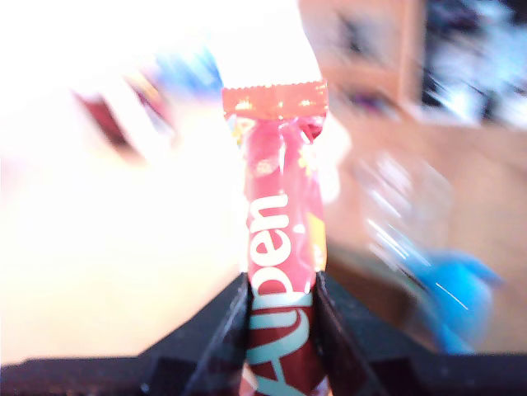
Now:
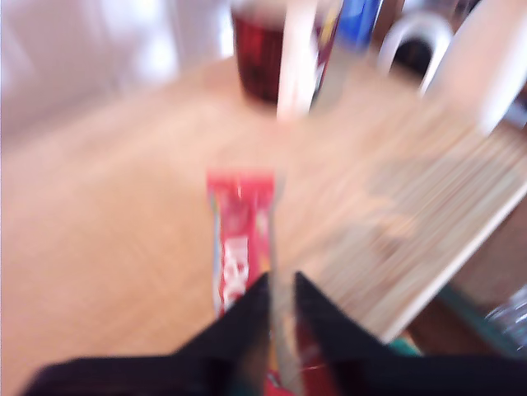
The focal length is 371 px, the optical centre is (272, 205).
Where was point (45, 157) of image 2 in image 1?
out of view
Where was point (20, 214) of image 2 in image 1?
out of view
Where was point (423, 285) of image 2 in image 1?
hidden
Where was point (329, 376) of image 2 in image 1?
on the gripper
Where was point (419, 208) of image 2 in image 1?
hidden
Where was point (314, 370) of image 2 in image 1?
on the gripper
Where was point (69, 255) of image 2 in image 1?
out of view
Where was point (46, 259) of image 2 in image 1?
out of view
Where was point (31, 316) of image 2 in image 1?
out of view
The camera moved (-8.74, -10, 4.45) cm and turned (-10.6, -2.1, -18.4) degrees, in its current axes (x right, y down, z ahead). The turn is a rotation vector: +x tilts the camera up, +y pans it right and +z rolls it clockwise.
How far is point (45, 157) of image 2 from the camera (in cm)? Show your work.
Same point in image 1: out of view, so can't triangulate
Depth by eye ≈ 33.6 cm
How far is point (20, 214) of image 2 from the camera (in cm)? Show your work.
Same point in image 1: out of view, so can't triangulate
Depth by eye ≈ 29.7 cm
